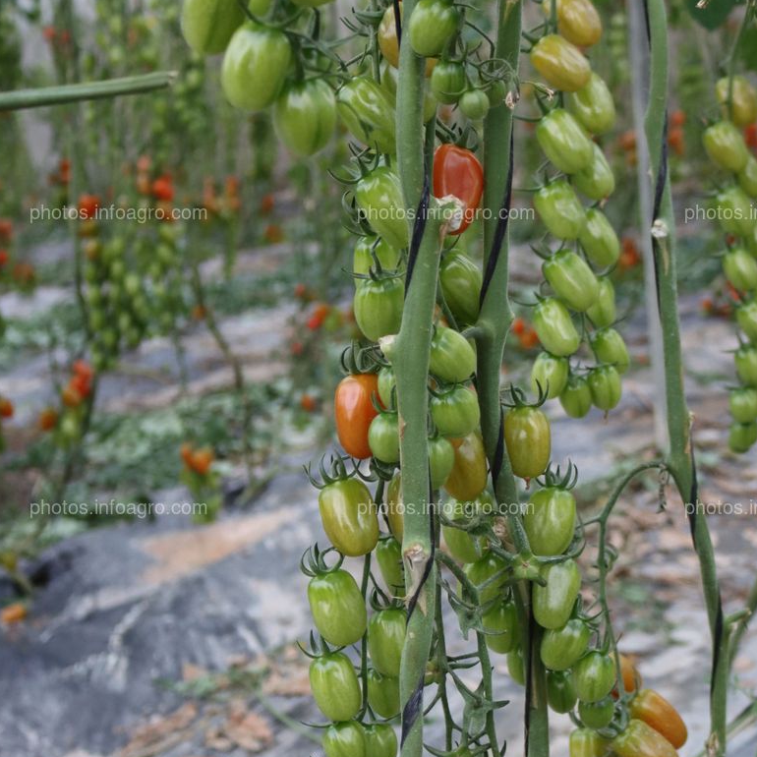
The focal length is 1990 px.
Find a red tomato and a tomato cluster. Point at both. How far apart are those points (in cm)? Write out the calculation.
Red tomato: at (356, 413), depth ≈ 84.8 cm
Tomato cluster: at (574, 216), depth ≈ 91.3 cm
Offset across the image ≈ 13.5 cm
Depth offset = 91.3 - 84.8 = 6.5 cm
Straight-line distance = sqrt(offset across the image^2 + depth offset^2) = sqrt(13.5^2 + 6.5^2) = 15.0 cm
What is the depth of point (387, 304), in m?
0.827
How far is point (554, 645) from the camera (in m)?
0.899
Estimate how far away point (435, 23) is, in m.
0.778
